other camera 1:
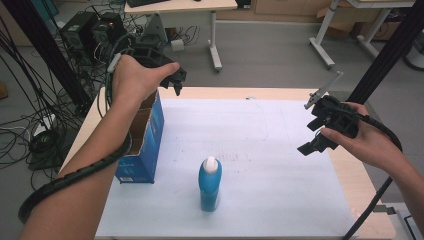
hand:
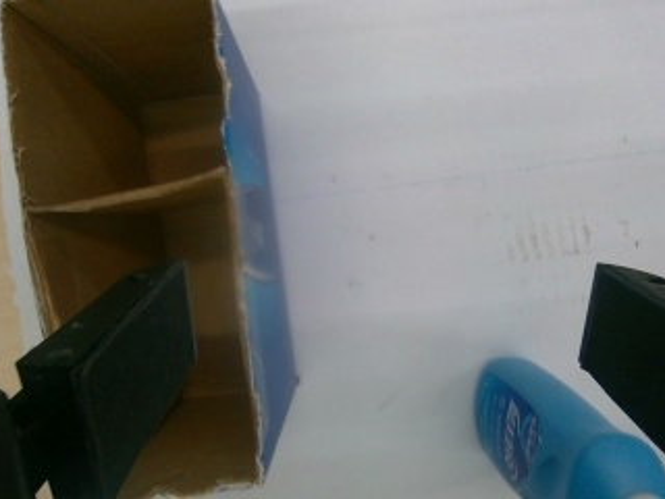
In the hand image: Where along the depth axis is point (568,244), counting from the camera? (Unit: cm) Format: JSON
{"estimate_cm": 38.2}
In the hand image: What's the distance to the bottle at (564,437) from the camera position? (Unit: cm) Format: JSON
{"estimate_cm": 24.6}
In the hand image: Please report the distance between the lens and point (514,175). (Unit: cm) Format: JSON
{"estimate_cm": 37.5}
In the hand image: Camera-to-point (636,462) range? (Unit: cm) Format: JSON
{"estimate_cm": 21.3}
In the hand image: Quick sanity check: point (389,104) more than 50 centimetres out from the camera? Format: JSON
{"estimate": false}
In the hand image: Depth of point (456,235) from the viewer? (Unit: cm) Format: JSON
{"estimate_cm": 37.2}
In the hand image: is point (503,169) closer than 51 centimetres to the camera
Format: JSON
{"estimate": true}
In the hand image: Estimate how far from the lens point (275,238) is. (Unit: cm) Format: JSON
{"estimate_cm": 35.9}
